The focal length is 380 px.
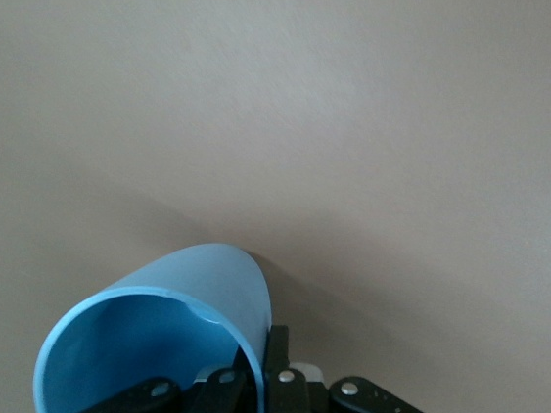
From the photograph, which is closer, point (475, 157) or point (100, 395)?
point (100, 395)

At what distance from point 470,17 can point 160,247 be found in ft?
0.79

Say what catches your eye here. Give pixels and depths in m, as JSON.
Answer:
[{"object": "blue cup", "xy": [160, 343], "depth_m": 0.187}]

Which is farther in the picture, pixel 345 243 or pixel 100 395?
pixel 345 243

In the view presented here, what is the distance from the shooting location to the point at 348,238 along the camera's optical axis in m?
0.25

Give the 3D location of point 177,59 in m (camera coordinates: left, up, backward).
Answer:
(0.060, 0.090, -0.234)

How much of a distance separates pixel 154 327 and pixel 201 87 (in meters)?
0.14

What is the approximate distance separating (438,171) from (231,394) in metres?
0.19

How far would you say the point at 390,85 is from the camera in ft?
0.75

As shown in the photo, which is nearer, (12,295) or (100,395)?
(100,395)

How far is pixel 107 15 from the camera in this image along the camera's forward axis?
232 millimetres

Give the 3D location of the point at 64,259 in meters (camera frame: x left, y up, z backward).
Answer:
(0.142, -0.036, -0.258)

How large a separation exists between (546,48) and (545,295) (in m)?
0.16

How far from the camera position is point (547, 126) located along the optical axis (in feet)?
0.74

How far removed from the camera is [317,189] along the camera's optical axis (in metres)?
0.24

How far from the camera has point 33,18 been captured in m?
0.23

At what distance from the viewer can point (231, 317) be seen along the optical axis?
12.4cm

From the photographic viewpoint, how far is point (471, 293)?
0.810ft
